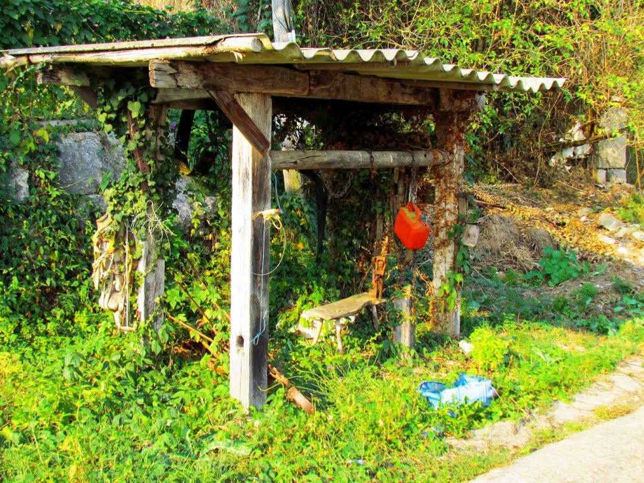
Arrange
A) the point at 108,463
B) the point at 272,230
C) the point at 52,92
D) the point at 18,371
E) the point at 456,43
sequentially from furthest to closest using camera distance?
the point at 456,43 → the point at 272,230 → the point at 52,92 → the point at 18,371 → the point at 108,463

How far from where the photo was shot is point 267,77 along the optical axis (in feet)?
13.2

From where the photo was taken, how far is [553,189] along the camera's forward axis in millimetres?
12127

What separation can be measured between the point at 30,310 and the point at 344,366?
3578 mm

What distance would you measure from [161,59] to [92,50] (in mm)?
641

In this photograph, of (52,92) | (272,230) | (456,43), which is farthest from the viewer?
(456,43)

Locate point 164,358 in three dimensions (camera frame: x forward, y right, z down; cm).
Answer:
(489, -136, 101)

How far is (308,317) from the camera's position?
18.8 ft

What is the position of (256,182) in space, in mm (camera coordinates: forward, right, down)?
(4058, -468, -421)

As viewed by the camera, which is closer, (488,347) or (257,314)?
(257,314)

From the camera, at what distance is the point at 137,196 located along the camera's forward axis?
4.47m

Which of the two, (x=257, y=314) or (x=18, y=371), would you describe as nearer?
(x=257, y=314)

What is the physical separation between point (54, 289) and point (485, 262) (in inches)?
251

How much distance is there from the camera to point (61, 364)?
4.82 metres

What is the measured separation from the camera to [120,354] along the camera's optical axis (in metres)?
4.64

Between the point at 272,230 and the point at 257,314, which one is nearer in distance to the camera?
the point at 257,314

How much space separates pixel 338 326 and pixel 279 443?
173 centimetres

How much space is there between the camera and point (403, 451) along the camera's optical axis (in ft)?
13.8

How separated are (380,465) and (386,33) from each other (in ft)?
28.6

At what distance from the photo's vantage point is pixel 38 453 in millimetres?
3749

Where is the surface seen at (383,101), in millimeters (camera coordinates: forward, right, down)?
(5146, 556, -1267)

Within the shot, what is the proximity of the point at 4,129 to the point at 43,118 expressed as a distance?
91 centimetres

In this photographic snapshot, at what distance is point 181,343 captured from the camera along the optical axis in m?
5.03
